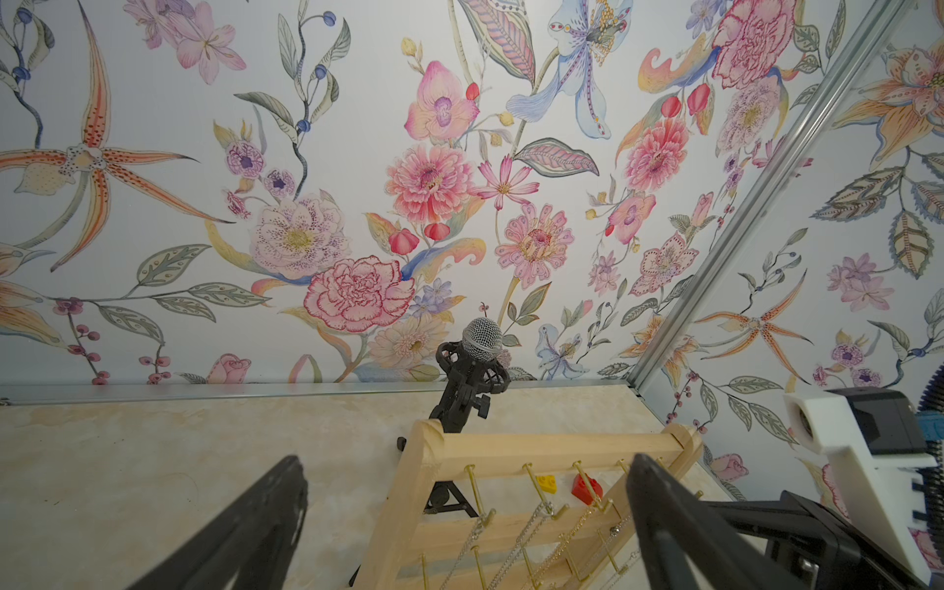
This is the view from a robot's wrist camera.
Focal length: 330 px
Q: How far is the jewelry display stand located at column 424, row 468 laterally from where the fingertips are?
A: 2cm to the left
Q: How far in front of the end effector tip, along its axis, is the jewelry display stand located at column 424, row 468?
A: 5cm
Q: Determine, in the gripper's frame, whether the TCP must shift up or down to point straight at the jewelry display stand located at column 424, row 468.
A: down
